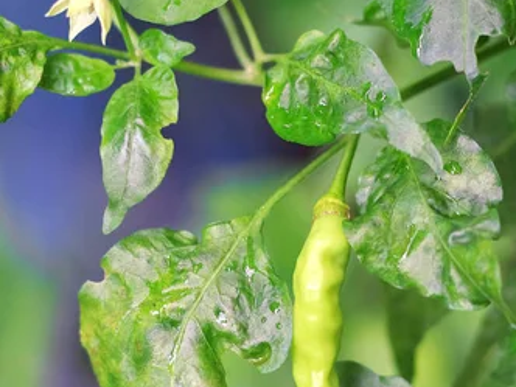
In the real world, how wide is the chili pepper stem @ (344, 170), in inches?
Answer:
0.1
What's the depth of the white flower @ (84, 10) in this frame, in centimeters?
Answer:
34.1
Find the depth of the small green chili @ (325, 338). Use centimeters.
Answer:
34.7
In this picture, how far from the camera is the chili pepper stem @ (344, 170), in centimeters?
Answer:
35.1
